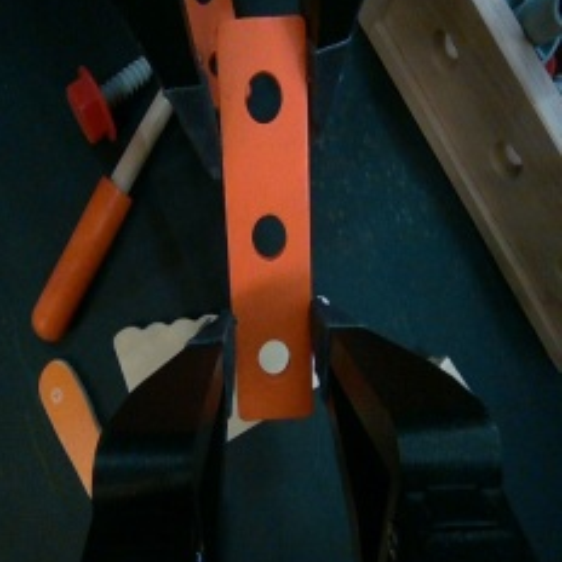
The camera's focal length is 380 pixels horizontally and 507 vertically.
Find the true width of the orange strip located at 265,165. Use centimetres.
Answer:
About 2.8 centimetres
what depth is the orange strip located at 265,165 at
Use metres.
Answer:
About 0.131 metres
